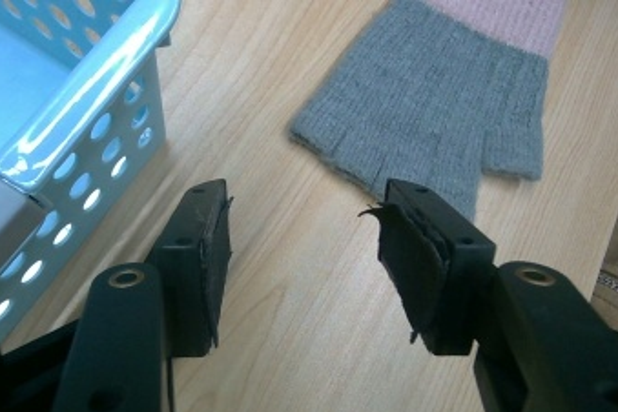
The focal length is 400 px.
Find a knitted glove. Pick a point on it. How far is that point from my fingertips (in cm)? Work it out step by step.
Where the fingertips would meet: pixel (314, 226), depth ≈ 11.2 cm
Knitted glove: pixel (422, 113), depth ≈ 19.2 cm
Forward = object depth - fingertip depth = 19.2 - 11.2 = 8.0 cm
Right of the fingertips ≈ 6.0 cm
Down from the fingertips ≈ -5.3 cm
Straight-line distance = √(forward² + right² + down²) = √(8.0² + 6.0² + (-5.3)²) = 11.3 cm
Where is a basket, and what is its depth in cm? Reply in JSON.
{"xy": [24, 75], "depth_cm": 16.7}
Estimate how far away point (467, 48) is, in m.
0.209
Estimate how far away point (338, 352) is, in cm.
15.8
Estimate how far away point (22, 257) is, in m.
0.117
